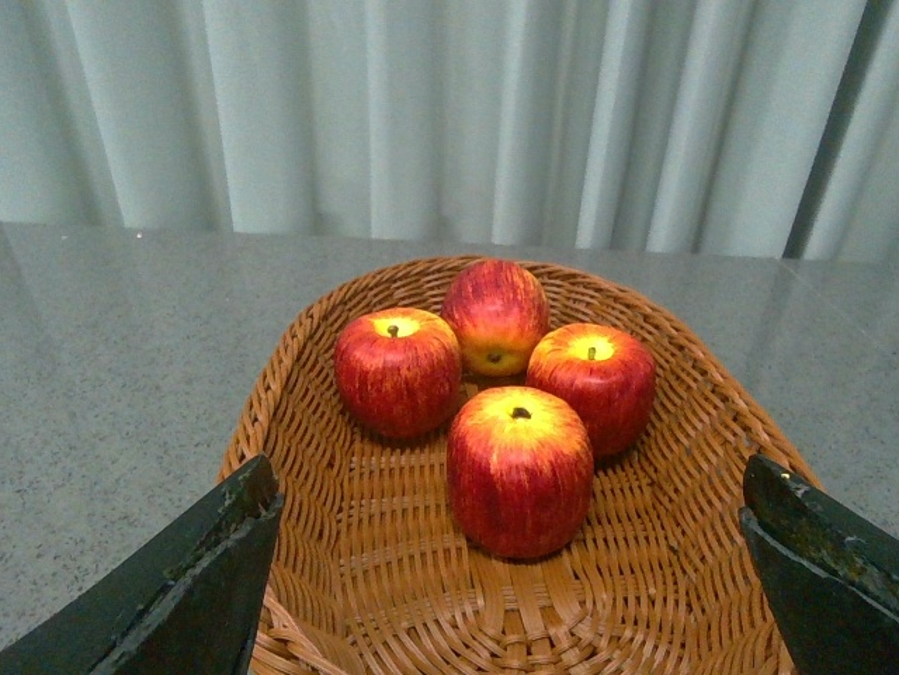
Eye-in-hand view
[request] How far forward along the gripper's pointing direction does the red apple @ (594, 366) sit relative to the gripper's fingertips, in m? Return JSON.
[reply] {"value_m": 0.162}
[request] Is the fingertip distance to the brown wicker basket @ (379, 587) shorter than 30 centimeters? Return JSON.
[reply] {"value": true}
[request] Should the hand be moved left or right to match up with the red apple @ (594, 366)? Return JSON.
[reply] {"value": "right"}
